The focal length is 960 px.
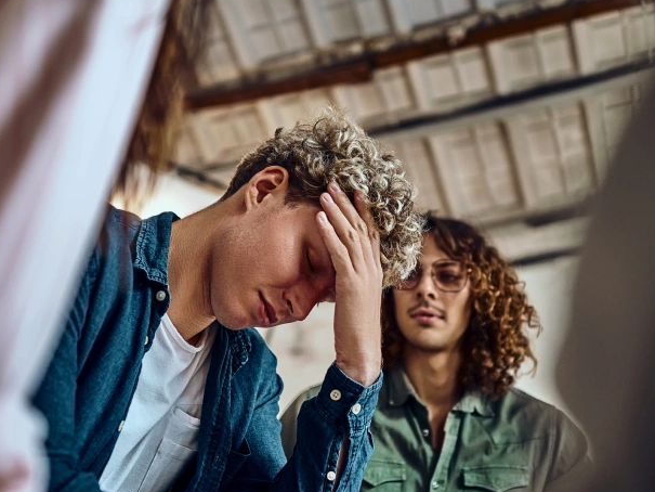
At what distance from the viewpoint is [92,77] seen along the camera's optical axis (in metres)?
0.62

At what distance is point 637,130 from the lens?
1.95 meters

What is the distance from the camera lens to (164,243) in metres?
1.31

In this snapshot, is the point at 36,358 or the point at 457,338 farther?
the point at 457,338

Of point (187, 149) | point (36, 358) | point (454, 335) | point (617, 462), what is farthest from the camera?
point (187, 149)

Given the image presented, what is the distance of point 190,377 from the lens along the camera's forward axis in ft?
4.70

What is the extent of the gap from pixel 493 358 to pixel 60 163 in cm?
156

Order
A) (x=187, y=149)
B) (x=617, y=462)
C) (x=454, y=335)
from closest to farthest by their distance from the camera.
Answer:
(x=617, y=462) < (x=454, y=335) < (x=187, y=149)

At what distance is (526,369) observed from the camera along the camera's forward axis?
213cm

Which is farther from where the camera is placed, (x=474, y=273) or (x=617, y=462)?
(x=474, y=273)

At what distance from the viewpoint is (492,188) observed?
272 cm

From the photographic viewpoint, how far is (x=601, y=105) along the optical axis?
257 cm

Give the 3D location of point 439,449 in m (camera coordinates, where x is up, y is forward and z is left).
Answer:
(-0.41, 1.91, -0.22)

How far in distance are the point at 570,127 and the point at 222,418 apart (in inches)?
63.3

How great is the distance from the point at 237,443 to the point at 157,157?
0.76 metres

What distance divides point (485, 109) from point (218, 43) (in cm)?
77

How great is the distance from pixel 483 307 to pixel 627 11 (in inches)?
37.4

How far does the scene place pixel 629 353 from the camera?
1812 mm

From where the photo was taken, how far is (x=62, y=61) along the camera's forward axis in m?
0.62

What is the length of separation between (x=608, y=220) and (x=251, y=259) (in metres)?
1.06

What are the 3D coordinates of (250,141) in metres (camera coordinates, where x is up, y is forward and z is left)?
(0.28, 2.57, 0.21)

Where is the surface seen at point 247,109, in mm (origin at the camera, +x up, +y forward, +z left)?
(369, 2615, 217)
